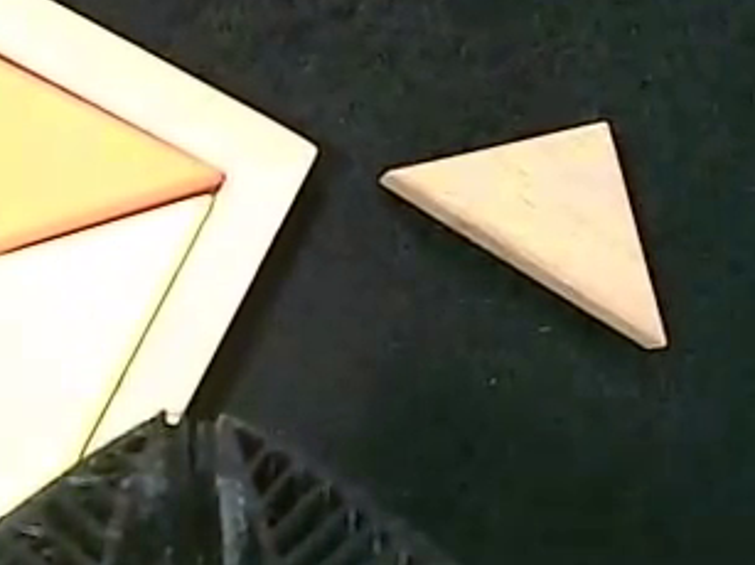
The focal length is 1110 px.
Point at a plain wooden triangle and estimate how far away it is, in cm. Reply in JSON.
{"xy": [547, 202], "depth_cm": 16.8}
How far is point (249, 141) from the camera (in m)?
0.164
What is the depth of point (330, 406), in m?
0.169
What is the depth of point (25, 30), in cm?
16.2
